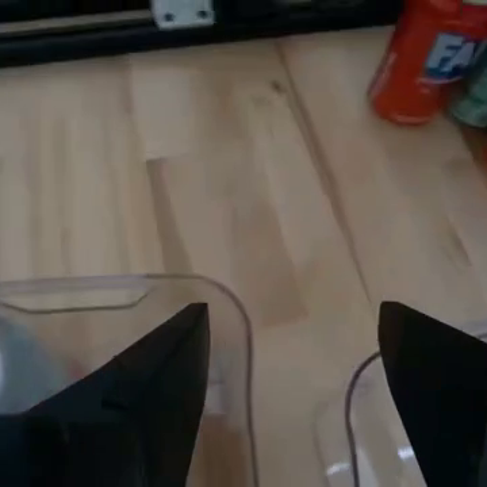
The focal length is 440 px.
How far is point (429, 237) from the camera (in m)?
0.33
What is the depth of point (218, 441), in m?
0.27
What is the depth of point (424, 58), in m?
0.32
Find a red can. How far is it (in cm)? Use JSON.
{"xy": [445, 27], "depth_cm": 29.3}
